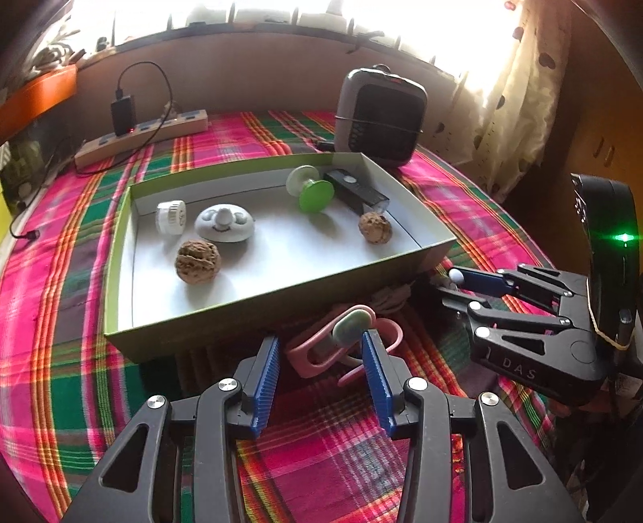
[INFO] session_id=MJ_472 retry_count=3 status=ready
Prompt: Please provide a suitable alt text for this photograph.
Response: Dark robotic grippers are positioned around a table that holds an open box of small objects.

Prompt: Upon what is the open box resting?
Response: The open box is resting on a brightly coloured plaid cloth.

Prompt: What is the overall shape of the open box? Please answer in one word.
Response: Rectangular

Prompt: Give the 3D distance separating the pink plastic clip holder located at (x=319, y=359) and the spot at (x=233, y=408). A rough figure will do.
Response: 2 inches

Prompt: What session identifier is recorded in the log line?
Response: The recorded session identifier is MJ_472.

